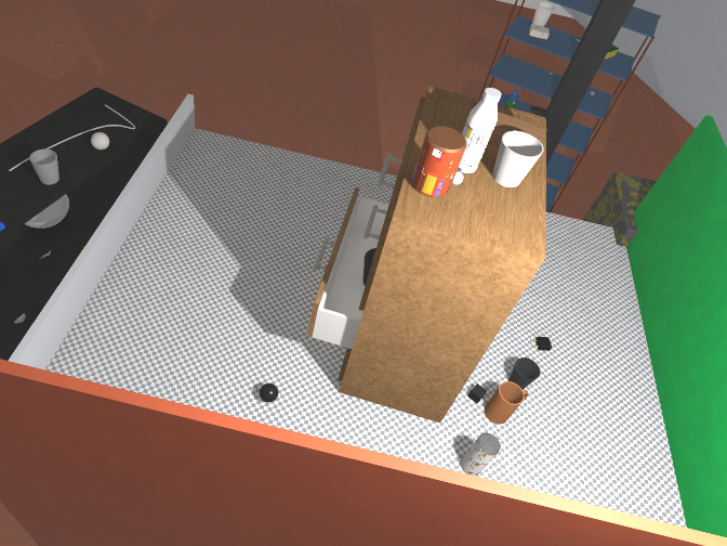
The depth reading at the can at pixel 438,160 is 1004 millimetres.
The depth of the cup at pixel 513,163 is 1079 millimetres.
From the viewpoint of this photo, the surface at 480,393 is 1530 millimetres away.
